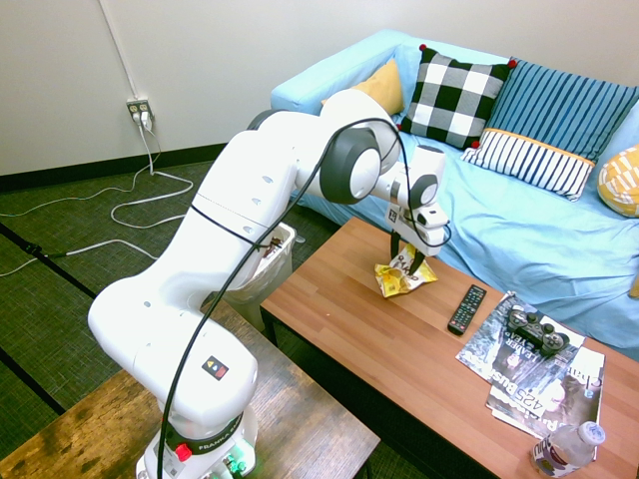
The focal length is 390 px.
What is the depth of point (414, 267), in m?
1.042
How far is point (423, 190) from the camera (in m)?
0.850
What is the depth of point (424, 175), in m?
0.855
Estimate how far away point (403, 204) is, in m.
0.877
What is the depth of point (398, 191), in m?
0.865
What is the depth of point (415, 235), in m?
1.001
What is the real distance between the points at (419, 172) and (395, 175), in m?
0.052
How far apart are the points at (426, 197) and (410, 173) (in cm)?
6.5
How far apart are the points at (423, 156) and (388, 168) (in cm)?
25.8
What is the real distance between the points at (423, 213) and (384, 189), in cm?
13.2
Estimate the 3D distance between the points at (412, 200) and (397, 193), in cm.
3.7
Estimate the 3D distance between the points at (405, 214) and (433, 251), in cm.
11.7
